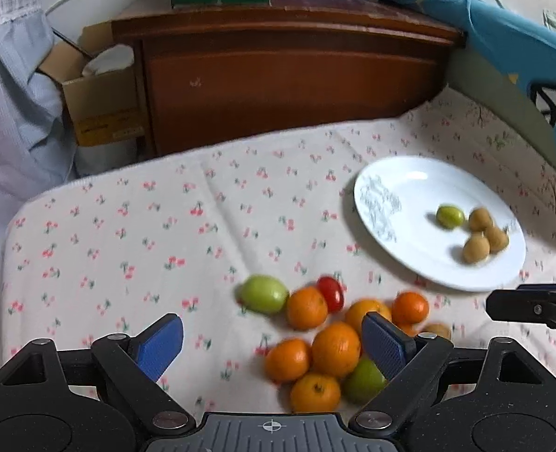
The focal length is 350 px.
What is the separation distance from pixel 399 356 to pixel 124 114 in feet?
1.887

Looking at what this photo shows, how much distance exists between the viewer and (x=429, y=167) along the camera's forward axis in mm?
407

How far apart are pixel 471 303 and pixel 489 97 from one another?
12.51 inches

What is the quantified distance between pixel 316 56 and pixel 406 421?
446 millimetres

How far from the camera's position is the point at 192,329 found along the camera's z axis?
24.5cm

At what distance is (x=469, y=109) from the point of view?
0.437 metres

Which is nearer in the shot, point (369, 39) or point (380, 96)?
point (369, 39)

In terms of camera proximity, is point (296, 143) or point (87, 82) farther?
point (87, 82)

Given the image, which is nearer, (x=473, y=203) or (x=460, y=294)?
(x=460, y=294)

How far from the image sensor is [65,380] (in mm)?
66

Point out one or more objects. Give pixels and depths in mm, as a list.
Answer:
- cherry-print cloth (159,230): 312 mm
- cherry tomato (331,292): 261 mm

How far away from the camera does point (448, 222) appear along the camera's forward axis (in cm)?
33.2

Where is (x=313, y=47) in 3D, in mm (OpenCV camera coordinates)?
(46, -232, 408)

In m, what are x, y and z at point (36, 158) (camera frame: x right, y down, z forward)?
(-0.401, -0.115, 0.470)

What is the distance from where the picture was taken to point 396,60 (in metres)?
0.447

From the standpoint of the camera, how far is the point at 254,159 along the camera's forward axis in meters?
0.398

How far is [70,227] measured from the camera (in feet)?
0.994

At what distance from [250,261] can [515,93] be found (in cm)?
40.5
